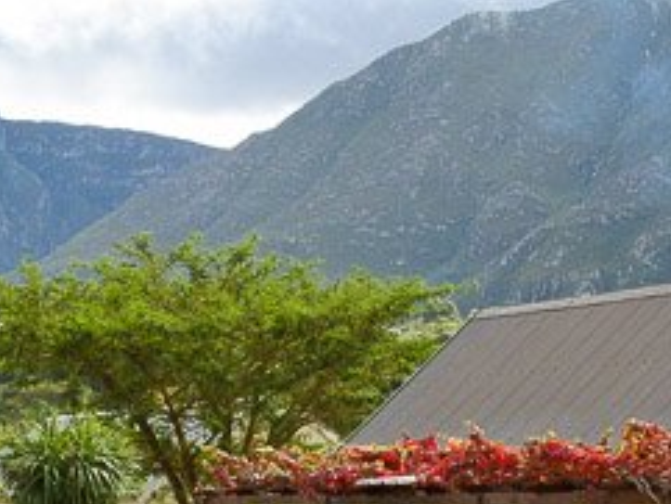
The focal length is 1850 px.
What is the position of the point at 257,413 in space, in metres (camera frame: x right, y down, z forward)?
(-1.38, 2.85, 32.55)

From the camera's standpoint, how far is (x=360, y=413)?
34.3 m

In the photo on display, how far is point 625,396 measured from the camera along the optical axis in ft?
80.5

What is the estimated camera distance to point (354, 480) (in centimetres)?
2263

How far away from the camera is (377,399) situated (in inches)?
1343

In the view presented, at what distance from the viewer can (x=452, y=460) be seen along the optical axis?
20751 mm

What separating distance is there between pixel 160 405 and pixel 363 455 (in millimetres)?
9670

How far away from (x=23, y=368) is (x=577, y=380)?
11.1 metres

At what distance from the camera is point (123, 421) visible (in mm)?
32263

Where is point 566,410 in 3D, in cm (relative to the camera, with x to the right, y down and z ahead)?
(315, 218, 2542)

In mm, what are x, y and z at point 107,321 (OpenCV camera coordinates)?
(-3751, 1144, 30248)

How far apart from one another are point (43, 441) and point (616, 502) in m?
12.2

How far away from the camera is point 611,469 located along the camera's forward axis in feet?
63.4

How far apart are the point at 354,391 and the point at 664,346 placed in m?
9.35

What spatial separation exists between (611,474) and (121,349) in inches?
523

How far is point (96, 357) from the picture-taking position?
31182 millimetres

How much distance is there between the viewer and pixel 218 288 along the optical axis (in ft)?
107
